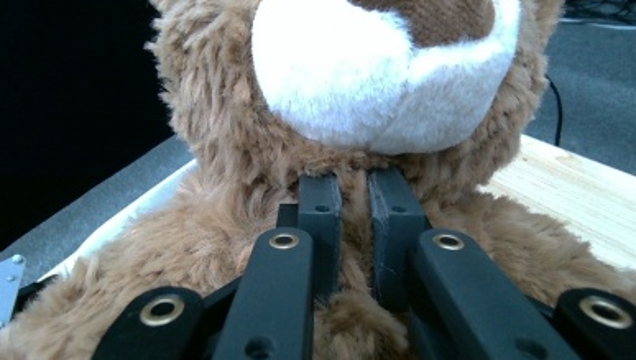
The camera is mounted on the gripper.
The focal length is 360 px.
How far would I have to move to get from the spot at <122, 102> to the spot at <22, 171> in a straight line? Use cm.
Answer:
Somewhere around 35.5 cm.
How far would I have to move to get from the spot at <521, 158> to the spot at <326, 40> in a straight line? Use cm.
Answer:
Somewhere around 33.8 cm.
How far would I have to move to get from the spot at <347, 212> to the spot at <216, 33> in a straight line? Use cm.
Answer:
Somewhere around 5.8 cm.
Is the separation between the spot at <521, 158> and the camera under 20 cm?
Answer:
No.
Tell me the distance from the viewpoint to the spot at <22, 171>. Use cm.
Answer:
106.0 cm.
